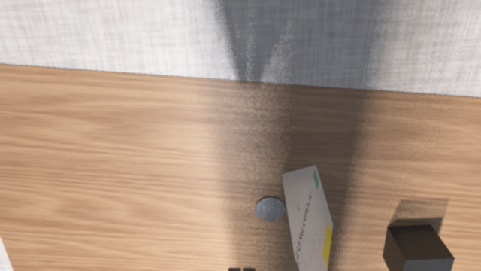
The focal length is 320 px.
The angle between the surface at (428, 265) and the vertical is 90 degrees.
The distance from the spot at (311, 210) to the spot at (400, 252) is 0.081 m.
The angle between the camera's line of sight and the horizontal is 63 degrees.
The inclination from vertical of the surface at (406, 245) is 0 degrees.
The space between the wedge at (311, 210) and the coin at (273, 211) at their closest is 0.006 m.
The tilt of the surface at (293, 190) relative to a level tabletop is 90 degrees.
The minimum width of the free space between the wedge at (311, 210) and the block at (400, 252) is 0.041 m.
